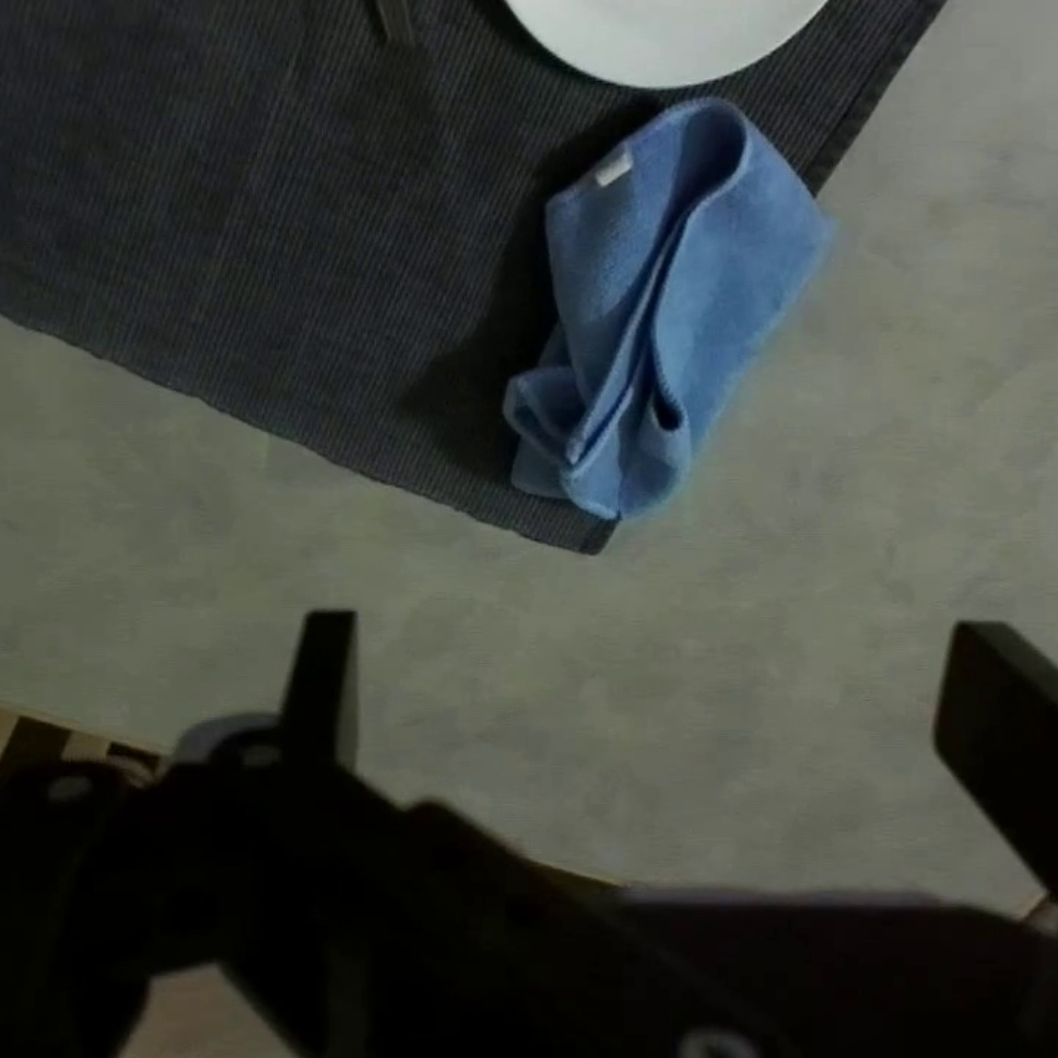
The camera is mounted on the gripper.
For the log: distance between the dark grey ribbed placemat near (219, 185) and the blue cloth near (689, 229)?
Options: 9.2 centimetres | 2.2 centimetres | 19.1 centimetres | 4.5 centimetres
19.1 centimetres
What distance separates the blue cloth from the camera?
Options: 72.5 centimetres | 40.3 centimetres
40.3 centimetres
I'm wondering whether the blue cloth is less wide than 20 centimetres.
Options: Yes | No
Yes
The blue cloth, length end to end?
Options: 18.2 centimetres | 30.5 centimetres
18.2 centimetres
